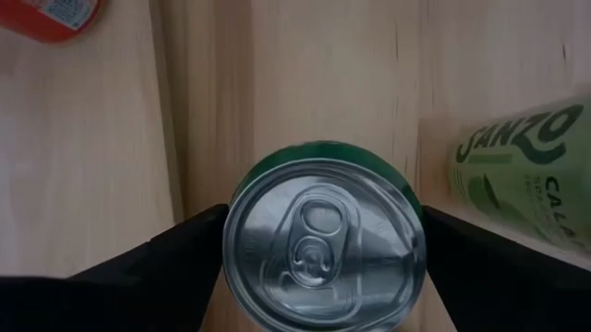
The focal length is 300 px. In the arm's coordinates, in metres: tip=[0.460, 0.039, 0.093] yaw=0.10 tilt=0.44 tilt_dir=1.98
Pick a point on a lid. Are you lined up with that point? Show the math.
Lid: at (325, 238)
Where the gripper would land: (325, 220)
Gap right in the image ≈ 0.002 m
Gap up in the image ≈ -0.002 m
Image right, in the arm's axes = (cos(yaw), sin(yaw)) = (cos(0.10), sin(0.10)) = (0.995, 0.100)
Image up, in the arm's axes = (-sin(yaw), cos(yaw)) = (-0.100, 0.995)
Move = gap right × image right + gap up × image up = 0.002 × (0.995, 0.100) + (-0.002) × (-0.100, 0.995) = (0.002, -0.002) m
Target = tip + move = (0.460, 0.039) + (0.002, -0.002) = (0.462, 0.037) m
Length of the move = √(0.002² + (-0.002)²) = 0.003 m
Lined up (within 0.02 m)? 0.003 < 0.02, so yes
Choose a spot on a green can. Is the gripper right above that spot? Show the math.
Green can: at (520, 171)
Where the gripper would land: (325, 220)
Gap right in the image ≈ 0.076 m
Gap up in the image ≈ 0.018 m
Image right, in the arm's axes = (cos(yaw), sin(yaw)) = (cos(0.10), sin(0.10)) = (0.995, 0.100)
Image up, in the arm's axes = (-sin(yaw), cos(yaw)) = (-0.100, 0.995)
Move = gap right × image right + gap up × image up = 0.076 × (0.995, 0.100) + 0.018 × (-0.100, 0.995) = (0.074, 0.026) m
Target = tip + move = (0.460, 0.039) + (0.074, 0.026) = (0.534, 0.065) m
Length of the move = √(0.074² + 0.026²) = 0.078 m
Lined up (within 0.02 m)? 0.078 ≥ 0.02, so no
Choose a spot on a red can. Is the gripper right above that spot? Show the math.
Red can: at (52, 21)
Where the gripper would land: (325, 220)
Gap right in the image ≈ -0.136 m
Gap up in the image ≈ 0.096 m
Image right, in the arm's axes = (cos(yaw), sin(yaw)) = (cos(0.10), sin(0.10)) = (0.995, 0.100)
Image up, in the arm's axes = (-sin(yaw), cos(yaw)) = (-0.100, 0.995)
Move = gap right × image right + gap up × image up = -0.136 × (0.995, 0.100) + 0.096 × (-0.100, 0.995) = (-0.145, 0.082) m
Target = tip + move = (0.460, 0.039) + (-0.145, 0.082) = (0.315, 0.121) m
Length of the move = √((-0.145)² + 0.082²) = 0.167 m
Lined up (within 0.02 m)? 0.167 ≥ 0.02, so no
